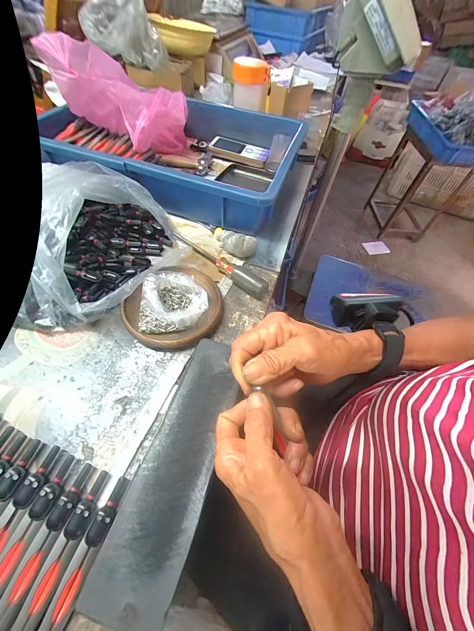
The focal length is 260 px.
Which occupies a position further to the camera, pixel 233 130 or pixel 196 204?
pixel 233 130

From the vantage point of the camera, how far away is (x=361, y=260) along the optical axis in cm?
139.6

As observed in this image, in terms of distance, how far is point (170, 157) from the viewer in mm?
488

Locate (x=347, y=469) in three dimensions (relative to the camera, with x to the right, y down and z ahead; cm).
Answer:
(11.2, 15.7, 26.2)

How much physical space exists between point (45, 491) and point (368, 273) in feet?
4.040

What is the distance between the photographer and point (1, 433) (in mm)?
225

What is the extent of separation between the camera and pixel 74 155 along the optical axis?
376 millimetres

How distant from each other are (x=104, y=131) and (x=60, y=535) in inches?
21.86

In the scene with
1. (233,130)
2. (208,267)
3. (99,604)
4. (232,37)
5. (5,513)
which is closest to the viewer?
(99,604)

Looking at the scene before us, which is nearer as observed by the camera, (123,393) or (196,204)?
(123,393)

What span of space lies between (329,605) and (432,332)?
0.240 m

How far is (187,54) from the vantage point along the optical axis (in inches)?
29.23

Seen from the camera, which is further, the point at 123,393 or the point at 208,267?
the point at 208,267

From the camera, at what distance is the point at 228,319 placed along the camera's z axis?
32.0 cm

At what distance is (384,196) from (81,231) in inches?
74.46

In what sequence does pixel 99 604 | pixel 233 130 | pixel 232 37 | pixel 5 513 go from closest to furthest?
pixel 99 604 < pixel 5 513 < pixel 233 130 < pixel 232 37

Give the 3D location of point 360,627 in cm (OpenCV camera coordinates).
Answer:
(6.5, 16.4, 13.5)

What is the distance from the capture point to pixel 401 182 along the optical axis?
5.428 feet

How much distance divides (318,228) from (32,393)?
1.502 meters

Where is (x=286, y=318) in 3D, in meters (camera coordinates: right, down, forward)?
(0.043, 0.003, 0.223)

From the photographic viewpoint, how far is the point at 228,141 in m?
0.545

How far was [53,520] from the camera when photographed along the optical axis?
19.1 centimetres

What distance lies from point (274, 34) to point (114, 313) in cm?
143.7
